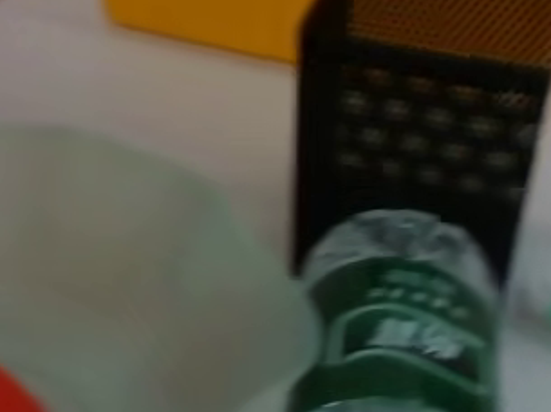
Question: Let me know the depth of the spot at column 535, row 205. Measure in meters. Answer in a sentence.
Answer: From the lens, the spot at column 535, row 205 is about 0.431 meters away.

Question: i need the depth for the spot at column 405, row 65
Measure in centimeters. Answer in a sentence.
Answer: From the lens, the spot at column 405, row 65 is about 31.1 centimeters away.

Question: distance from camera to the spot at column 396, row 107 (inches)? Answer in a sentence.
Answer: Along the camera's viewing axis, the spot at column 396, row 107 is 12.6 inches out.

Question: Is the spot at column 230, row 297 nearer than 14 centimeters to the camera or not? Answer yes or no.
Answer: no

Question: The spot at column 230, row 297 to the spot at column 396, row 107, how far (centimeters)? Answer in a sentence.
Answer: From the spot at column 230, row 297 to the spot at column 396, row 107 it is 7.7 centimeters.

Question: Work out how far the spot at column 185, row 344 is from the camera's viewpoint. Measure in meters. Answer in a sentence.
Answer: The estimated depth of the spot at column 185, row 344 from the camera is 0.354 meters.

